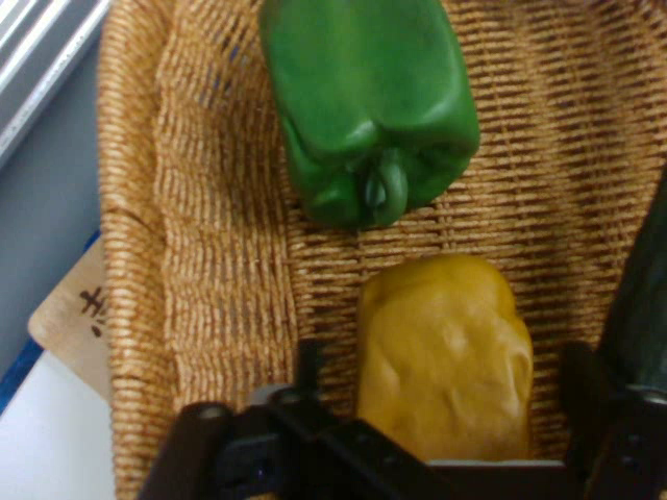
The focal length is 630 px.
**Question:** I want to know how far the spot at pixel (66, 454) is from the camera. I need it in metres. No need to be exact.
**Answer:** 0.24 metres

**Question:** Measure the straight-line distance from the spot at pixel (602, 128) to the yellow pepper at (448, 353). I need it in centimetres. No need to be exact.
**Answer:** 12 centimetres

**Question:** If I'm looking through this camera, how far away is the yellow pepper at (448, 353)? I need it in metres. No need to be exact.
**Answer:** 0.18 metres

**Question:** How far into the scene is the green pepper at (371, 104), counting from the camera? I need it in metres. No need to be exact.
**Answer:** 0.19 metres

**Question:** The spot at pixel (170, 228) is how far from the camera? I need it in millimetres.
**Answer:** 204 millimetres

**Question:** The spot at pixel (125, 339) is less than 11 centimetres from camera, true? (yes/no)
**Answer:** no

